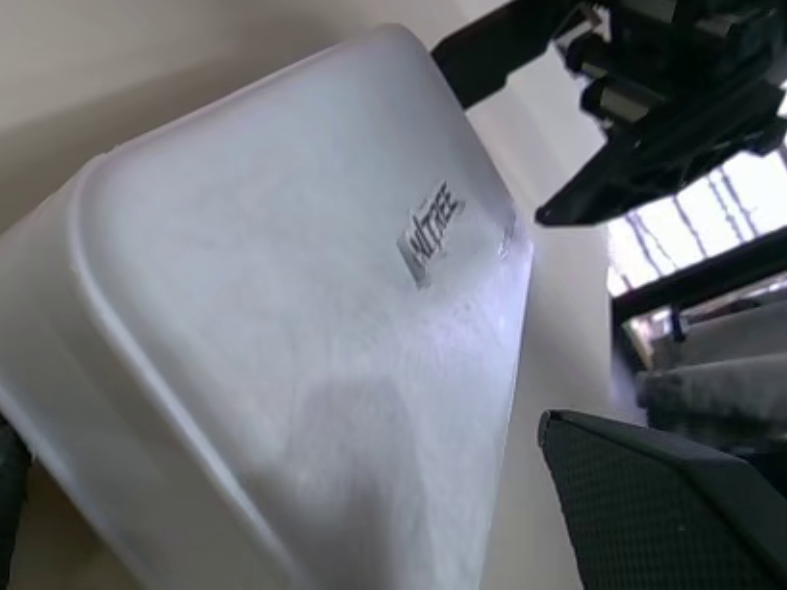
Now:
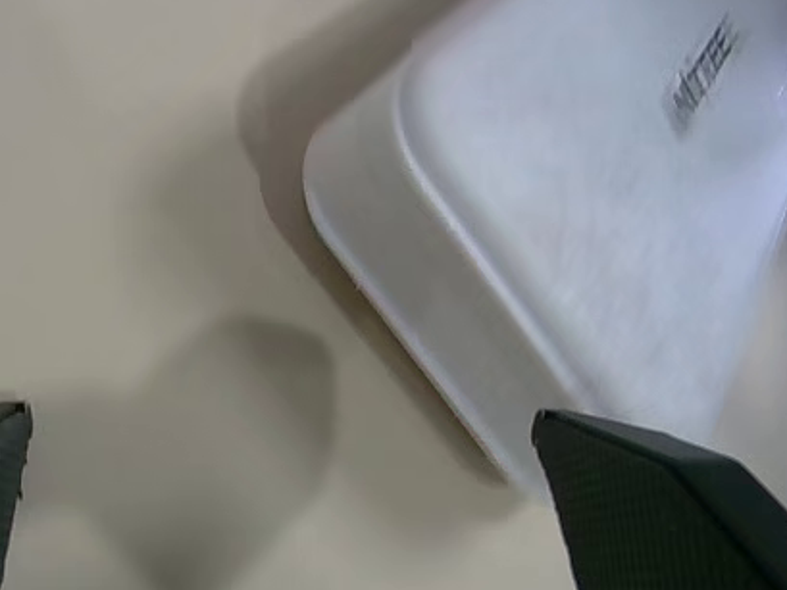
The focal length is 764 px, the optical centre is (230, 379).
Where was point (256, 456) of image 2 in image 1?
out of view
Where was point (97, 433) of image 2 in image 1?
out of view
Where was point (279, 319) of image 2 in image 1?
out of view
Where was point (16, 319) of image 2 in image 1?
out of view
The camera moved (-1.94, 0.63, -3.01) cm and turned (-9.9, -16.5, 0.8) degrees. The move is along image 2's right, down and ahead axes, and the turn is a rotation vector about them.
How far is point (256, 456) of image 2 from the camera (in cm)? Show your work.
Same point in image 1: out of view, so can't triangulate
Depth ≈ 11.5 cm
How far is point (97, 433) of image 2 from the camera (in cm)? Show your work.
Same point in image 1: out of view, so can't triangulate
Depth ≈ 10.4 cm
